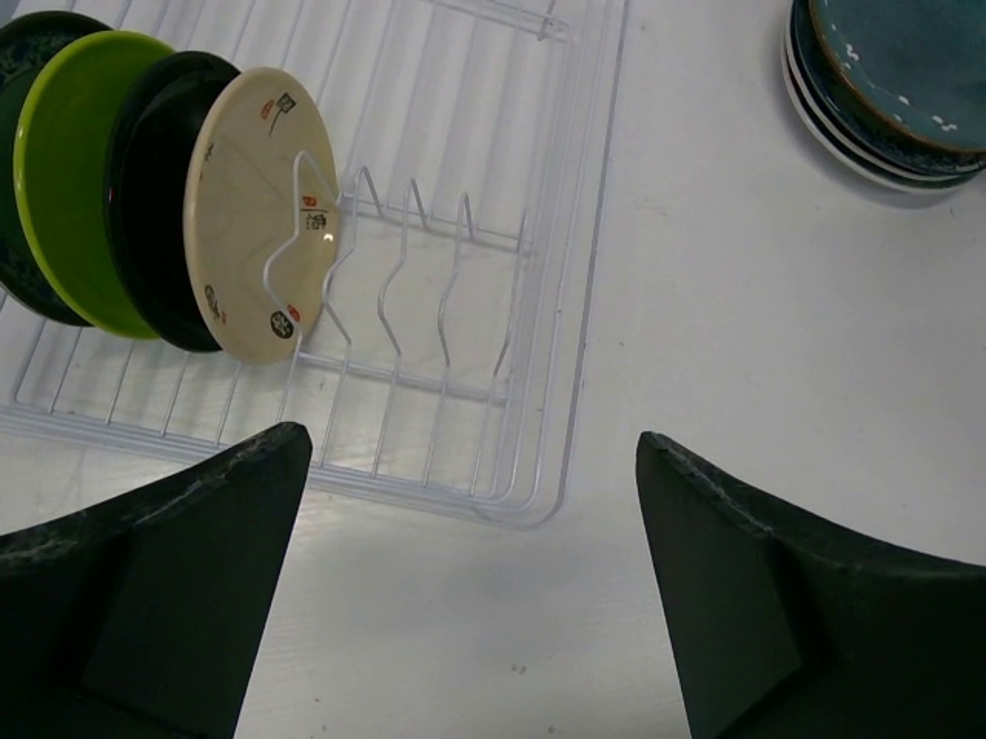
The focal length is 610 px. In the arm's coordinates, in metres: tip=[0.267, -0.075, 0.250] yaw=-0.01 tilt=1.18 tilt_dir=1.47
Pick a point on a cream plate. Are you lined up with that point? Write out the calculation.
Cream plate: pixel (241, 207)
Spot straight below the gripper: (403, 508)
Error right in the picture ≈ -0.094 m
Error up in the picture ≈ 0.137 m
Picture right, in the arm's axes = (cos(yaw), sin(yaw)) = (cos(-0.01), sin(-0.01)) = (1.000, -0.010)
Picture up, in the arm's axes = (-sin(yaw), cos(yaw)) = (0.010, 1.000)
Move = error right · picture right + error up · picture up = -0.094 · (1.000, -0.010) + 0.137 · (0.010, 1.000) = (-0.093, 0.138) m
Target = tip + move = (0.267, -0.075) + (-0.093, 0.138) = (0.174, 0.063) m
Distance to move = √((-0.093)² + 0.138²) = 0.166 m
Lined up (within 0.02 m)? 0.166 ≥ 0.02, so no
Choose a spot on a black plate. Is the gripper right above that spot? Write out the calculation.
Black plate: pixel (165, 108)
Spot straight below the gripper: (403, 508)
Error right in the picture ≈ -0.125 m
Error up in the picture ≈ 0.165 m
Picture right, in the arm's axes = (cos(yaw), sin(yaw)) = (cos(-0.01), sin(-0.01)) = (1.000, -0.010)
Picture up, in the arm's axes = (-sin(yaw), cos(yaw)) = (0.010, 1.000)
Move = error right · picture right + error up · picture up = -0.125 · (1.000, -0.010) + 0.165 · (0.010, 1.000) = (-0.123, 0.166) m
Target = tip + move = (0.267, -0.075) + (-0.123, 0.166) = (0.144, 0.091) m
Distance to move = √((-0.123)² + 0.166²) = 0.207 m
Lined up (within 0.02 m)? 0.207 ≥ 0.02, so no
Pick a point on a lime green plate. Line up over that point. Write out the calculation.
Lime green plate: pixel (77, 96)
Spot straight below the gripper: (403, 508)
Error right in the picture ≈ -0.159 m
Error up in the picture ≈ 0.161 m
Picture right, in the arm's axes = (cos(yaw), sin(yaw)) = (cos(-0.01), sin(-0.01)) = (1.000, -0.010)
Picture up, in the arm's axes = (-sin(yaw), cos(yaw)) = (0.010, 1.000)
Move = error right · picture right + error up · picture up = -0.159 · (1.000, -0.010) + 0.161 · (0.010, 1.000) = (-0.157, 0.163) m
Target = tip + move = (0.267, -0.075) + (-0.157, 0.163) = (0.110, 0.088) m
Distance to move = √((-0.157)² + 0.163²) = 0.226 m
Lined up before moving (within 0.02 m)? 0.226 ≥ 0.02, so no
